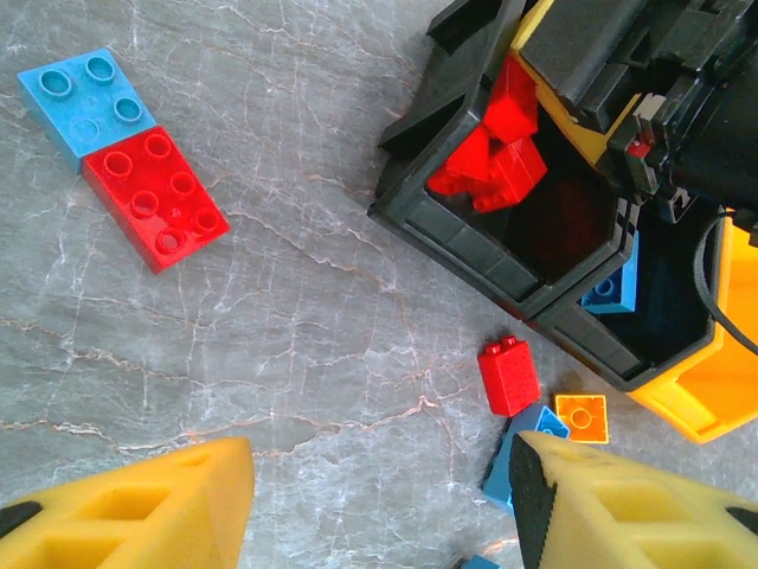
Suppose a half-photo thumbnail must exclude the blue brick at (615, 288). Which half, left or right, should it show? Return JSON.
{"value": "left"}
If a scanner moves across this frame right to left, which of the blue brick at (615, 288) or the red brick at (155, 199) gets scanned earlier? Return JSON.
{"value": "the blue brick"}
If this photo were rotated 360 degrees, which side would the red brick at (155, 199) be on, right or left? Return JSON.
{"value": "left"}
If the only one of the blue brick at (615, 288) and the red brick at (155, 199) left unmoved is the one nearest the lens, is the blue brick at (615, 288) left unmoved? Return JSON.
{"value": "no"}
